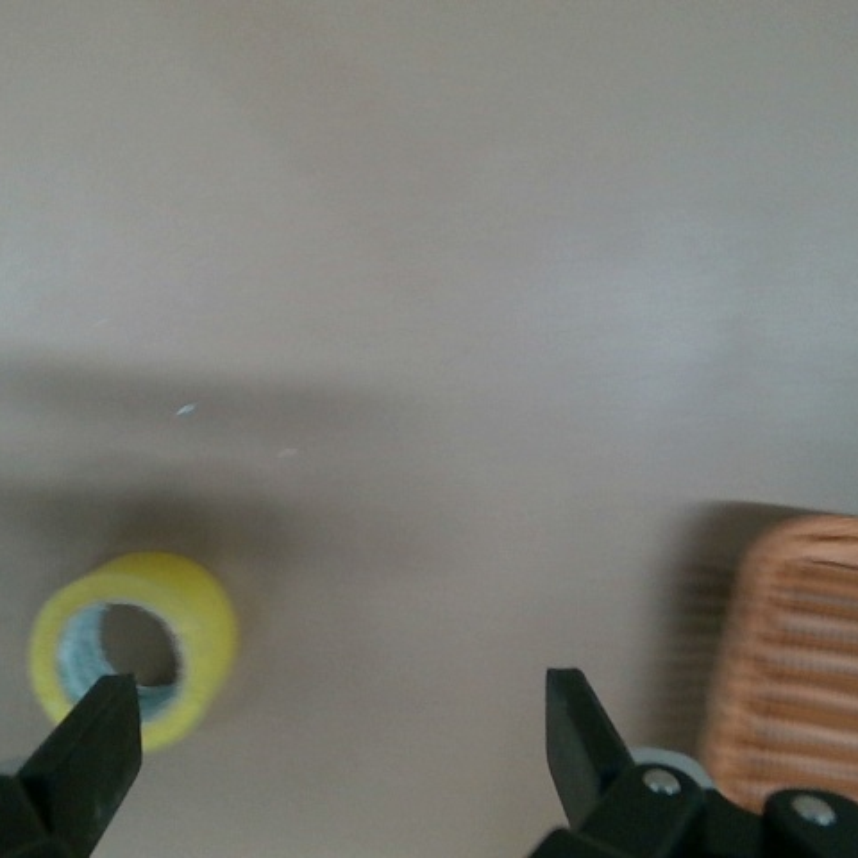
Where is the tape at (134,646) left-right relative to the gripper fingers, and how far?
left by 147 millimetres
How far should I advance the hand so its fingertips are level with the tape at (134,646)?
262 millimetres
